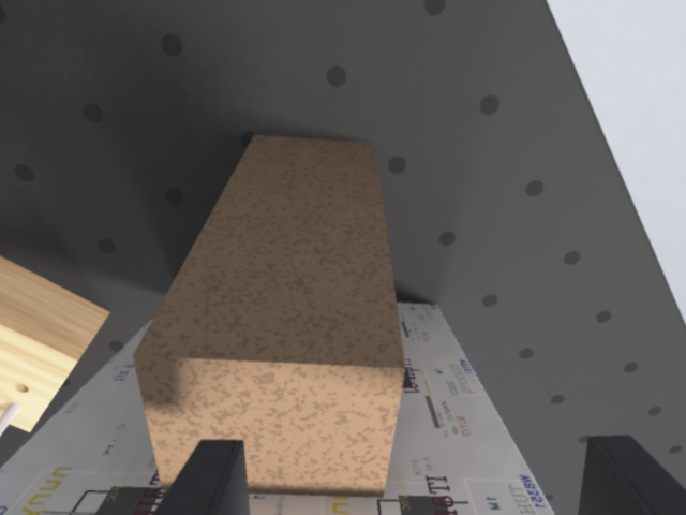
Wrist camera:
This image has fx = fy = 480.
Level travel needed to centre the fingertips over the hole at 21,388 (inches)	9
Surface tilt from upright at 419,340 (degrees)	17
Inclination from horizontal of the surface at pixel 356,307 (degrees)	90
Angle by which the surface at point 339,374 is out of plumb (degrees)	90
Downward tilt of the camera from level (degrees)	59
